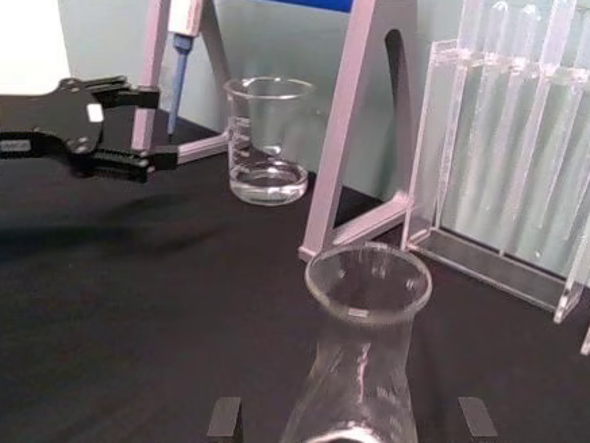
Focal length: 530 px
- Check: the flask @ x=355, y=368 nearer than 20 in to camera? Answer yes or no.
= yes
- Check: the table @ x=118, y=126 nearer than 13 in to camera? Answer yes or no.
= no
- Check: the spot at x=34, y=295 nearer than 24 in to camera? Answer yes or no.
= yes
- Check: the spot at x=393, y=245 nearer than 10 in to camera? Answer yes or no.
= no
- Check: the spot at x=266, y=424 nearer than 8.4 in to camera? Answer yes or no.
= no
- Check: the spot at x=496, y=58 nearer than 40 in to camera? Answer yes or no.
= yes
